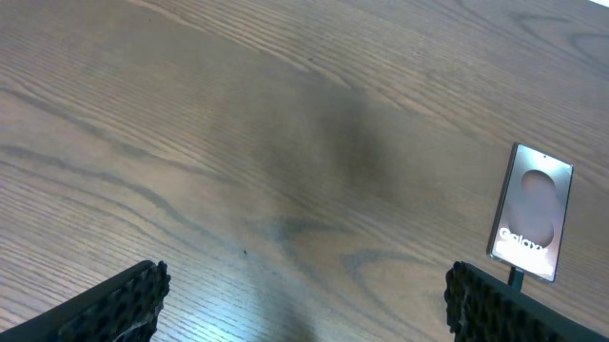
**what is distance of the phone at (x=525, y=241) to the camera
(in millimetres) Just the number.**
372

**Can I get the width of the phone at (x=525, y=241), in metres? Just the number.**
0.086

